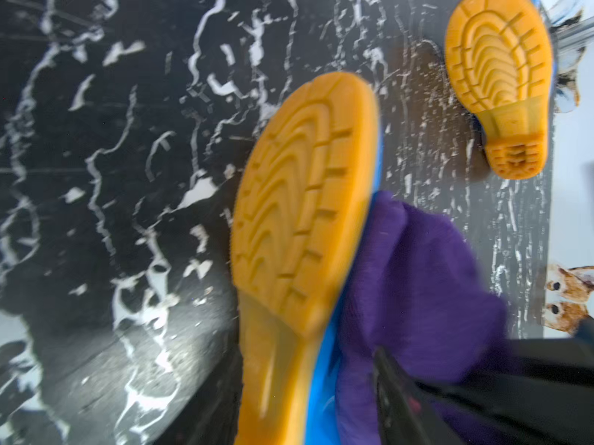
1. How far away does the spot at pixel (261, 80) sit from the point where this was shot? Round it.
7 in
2. What's the as-the-crow-flies distance from the spot at pixel (261, 80) to the spot at pixel (71, 329)? Round it.
7 in
3. Need depth of the spot at pixel (550, 217) from the camera. Round it.
21 in
4. Depth-wise, which is further back, the spot at pixel (395, 95) or the spot at pixel (287, 169)?
the spot at pixel (395, 95)
